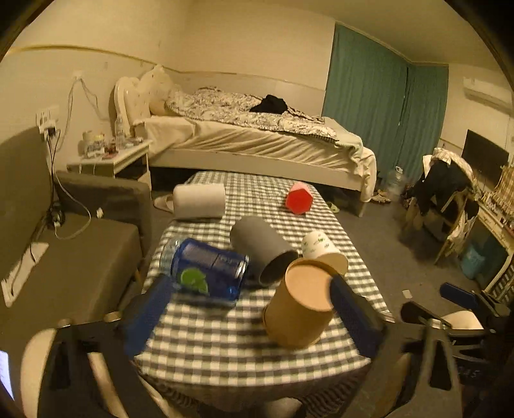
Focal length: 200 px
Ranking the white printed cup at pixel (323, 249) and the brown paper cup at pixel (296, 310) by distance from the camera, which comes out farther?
white printed cup
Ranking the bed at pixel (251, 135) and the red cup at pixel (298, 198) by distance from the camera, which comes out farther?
bed
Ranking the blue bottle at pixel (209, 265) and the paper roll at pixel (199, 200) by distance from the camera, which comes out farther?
paper roll
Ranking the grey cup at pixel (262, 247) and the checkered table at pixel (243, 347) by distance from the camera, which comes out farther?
grey cup
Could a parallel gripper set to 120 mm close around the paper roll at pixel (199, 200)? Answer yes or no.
Yes.
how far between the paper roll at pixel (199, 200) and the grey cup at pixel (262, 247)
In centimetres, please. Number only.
16.8
